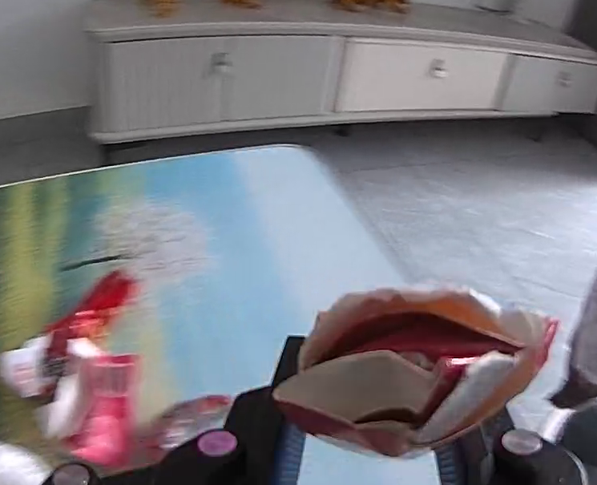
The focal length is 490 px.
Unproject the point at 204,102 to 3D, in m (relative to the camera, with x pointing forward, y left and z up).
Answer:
(1.151, 0.234, 0.336)

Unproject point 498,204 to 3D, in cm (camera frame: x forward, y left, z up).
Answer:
(130.4, -56.2, 10.4)

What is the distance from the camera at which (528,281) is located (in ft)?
3.50

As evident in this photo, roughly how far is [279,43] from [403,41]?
0.35 metres

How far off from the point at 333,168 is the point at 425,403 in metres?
1.29

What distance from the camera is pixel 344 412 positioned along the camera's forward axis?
0.251 feet

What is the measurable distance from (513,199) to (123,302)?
128.7 centimetres

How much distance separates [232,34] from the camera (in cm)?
106.3

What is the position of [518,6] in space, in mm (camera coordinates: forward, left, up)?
(1547, -798, 881)

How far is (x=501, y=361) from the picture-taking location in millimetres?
72

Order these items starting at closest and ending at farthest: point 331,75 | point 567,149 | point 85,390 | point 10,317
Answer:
point 85,390
point 10,317
point 331,75
point 567,149

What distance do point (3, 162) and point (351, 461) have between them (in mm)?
1344

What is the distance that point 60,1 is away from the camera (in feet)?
3.57

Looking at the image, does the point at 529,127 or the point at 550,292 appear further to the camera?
the point at 529,127

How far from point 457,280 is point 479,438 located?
102.6cm

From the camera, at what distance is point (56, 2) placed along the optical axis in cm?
108.5

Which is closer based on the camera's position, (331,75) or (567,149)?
(331,75)

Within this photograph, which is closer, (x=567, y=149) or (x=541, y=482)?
(x=541, y=482)

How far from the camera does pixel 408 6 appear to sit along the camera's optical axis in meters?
1.31

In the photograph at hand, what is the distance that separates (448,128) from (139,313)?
153.3cm

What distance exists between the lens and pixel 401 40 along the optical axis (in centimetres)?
122.0

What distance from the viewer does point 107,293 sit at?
0.973ft

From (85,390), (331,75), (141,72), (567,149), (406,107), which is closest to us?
(85,390)
